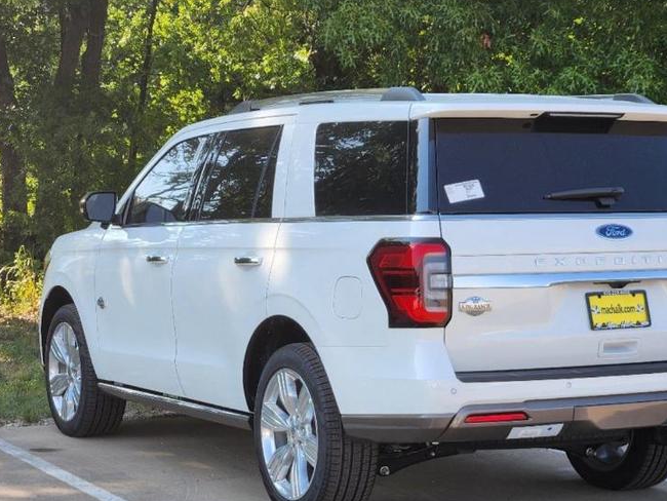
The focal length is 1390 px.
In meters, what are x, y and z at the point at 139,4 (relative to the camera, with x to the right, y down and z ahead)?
(-3.40, -4.30, 24.63)

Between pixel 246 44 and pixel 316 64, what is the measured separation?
290 centimetres

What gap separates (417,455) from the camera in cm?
622

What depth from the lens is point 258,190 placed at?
22.6 ft

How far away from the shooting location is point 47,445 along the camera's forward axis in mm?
8548

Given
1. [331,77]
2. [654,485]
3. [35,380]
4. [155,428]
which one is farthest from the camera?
[331,77]

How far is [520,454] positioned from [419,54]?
7.24 meters

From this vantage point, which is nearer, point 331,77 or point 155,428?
point 155,428

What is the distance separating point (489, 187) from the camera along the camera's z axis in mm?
5918

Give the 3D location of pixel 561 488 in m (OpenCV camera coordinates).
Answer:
(1.21, 1.26, 7.33)

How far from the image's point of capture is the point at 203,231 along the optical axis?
7242 mm

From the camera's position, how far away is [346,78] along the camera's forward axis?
20653 mm

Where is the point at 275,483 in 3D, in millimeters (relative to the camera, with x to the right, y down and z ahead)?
(-273, 1095, 6563)

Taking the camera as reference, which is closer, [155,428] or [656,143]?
[656,143]

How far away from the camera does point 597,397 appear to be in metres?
5.87

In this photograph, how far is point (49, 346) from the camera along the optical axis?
9.12 m

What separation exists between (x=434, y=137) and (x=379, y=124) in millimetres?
349

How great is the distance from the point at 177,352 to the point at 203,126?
4.13 ft

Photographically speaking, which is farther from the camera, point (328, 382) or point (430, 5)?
point (430, 5)

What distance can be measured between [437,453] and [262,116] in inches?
79.3

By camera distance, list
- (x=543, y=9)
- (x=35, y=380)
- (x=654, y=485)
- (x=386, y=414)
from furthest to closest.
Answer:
(x=543, y=9)
(x=35, y=380)
(x=654, y=485)
(x=386, y=414)

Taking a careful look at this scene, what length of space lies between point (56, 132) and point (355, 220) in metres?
14.1

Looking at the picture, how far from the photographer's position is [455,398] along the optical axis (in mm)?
5643
